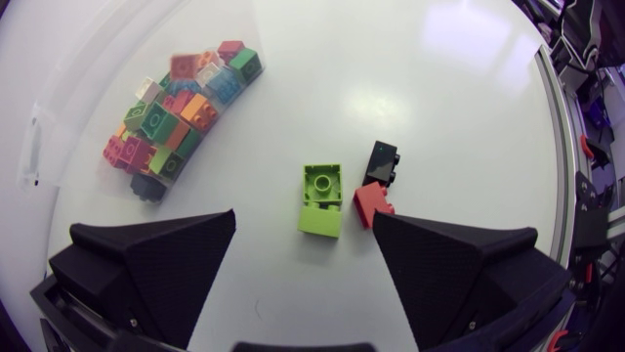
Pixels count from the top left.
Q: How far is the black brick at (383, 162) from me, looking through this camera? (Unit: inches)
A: 6.6 inches.
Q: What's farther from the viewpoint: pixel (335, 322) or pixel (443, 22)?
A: Pixel (443, 22).
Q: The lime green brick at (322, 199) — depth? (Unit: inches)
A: 6.7 inches.
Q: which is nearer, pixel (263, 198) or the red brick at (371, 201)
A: The red brick at (371, 201).
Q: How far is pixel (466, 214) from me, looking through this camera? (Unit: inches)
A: 6.5 inches.
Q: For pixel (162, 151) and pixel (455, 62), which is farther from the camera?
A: Pixel (455, 62).
